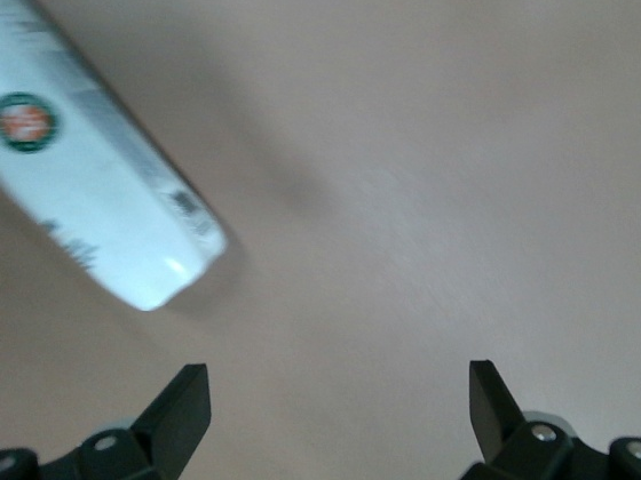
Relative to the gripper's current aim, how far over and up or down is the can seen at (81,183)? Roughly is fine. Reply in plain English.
You'd go 5in to the left and 3in up.
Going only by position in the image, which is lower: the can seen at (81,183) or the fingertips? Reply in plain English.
The fingertips are lower in the image.
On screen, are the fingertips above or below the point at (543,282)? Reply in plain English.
The fingertips appear below the point at (543,282) in the image.
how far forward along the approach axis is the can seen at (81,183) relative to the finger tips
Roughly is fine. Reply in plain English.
3in from the fingertips.
